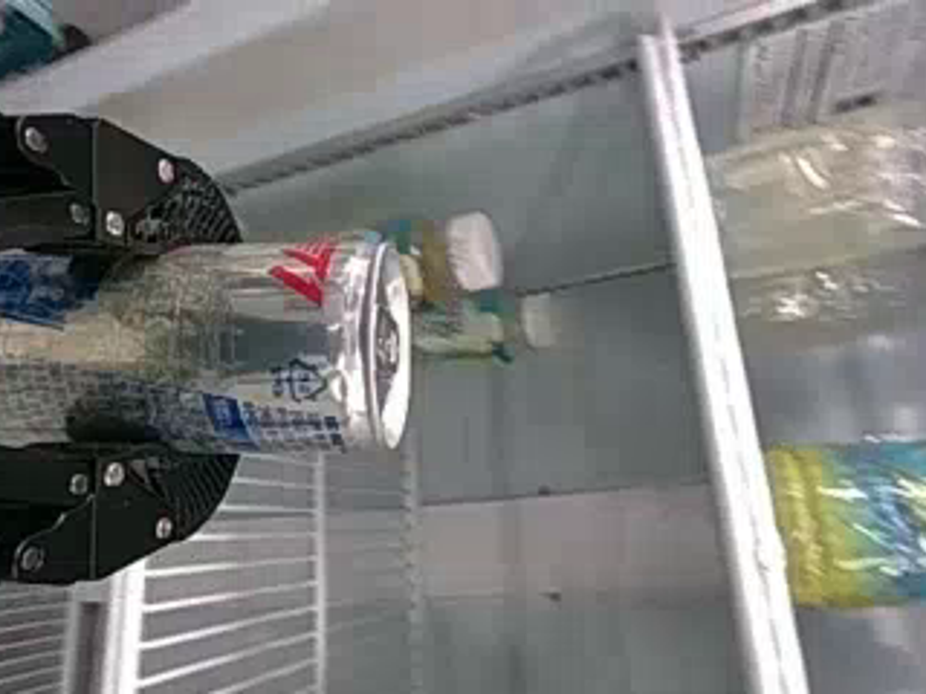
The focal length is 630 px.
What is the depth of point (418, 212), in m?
0.441
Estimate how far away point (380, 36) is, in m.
0.285
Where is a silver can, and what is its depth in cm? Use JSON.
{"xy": [209, 348], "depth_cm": 14.2}
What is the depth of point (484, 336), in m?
0.457
